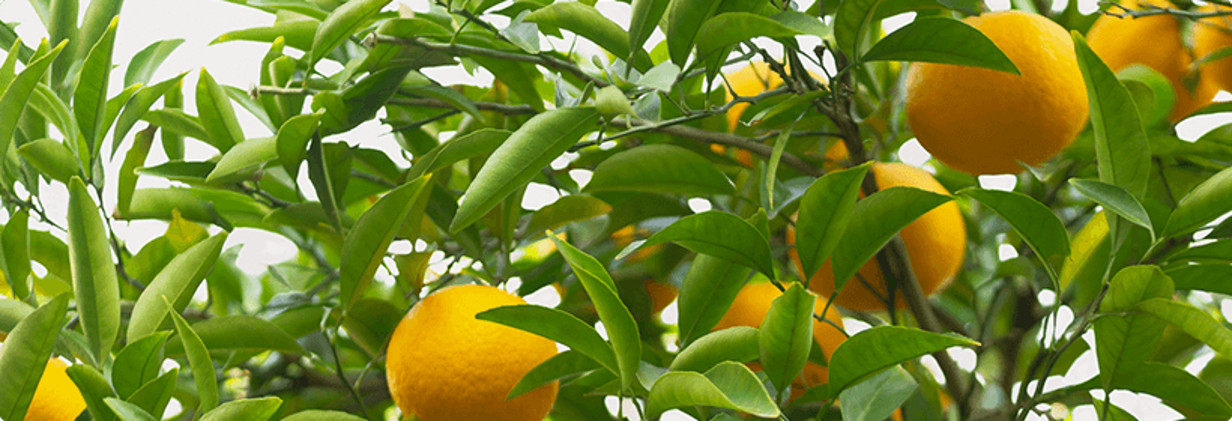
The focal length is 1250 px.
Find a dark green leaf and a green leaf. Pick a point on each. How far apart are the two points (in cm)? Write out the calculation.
Dark green leaf: pixel (92, 271), depth ≈ 49.7 cm
Green leaf: pixel (1114, 131), depth ≈ 47.4 cm
Offset in the image plane ≈ 40.1 cm
Depth offset = 49.7 − 47.4 = 2.3 cm
Straight-line distance = √(offset in the image plane² + depth offset²) = √(40.1² + 2.3²) = 40.2 cm
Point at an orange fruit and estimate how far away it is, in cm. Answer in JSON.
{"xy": [1001, 99], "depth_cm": 55.3}
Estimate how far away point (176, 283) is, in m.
0.511
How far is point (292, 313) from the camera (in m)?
0.617
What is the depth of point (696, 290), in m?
0.531
